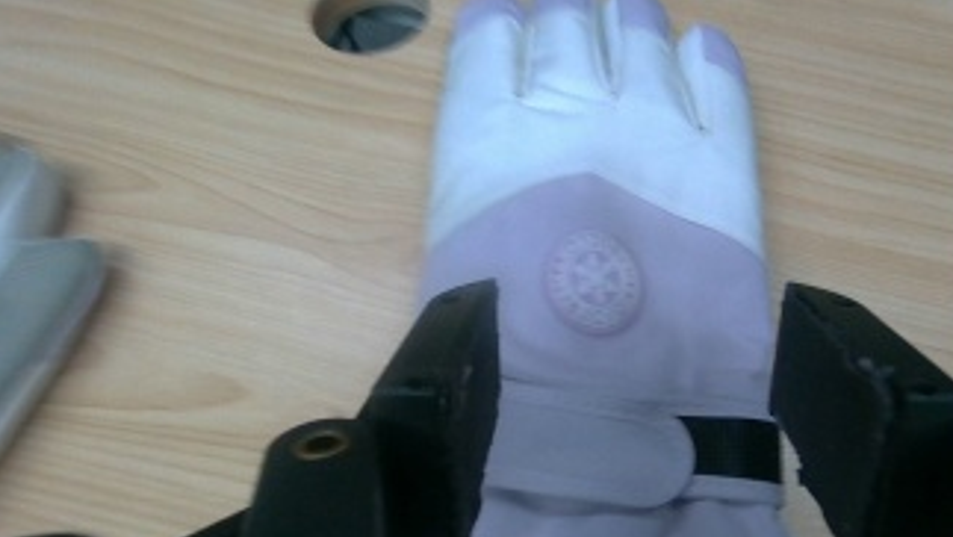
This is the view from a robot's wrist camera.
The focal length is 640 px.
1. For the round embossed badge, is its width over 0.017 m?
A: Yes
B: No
A
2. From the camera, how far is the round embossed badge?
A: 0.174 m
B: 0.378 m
A
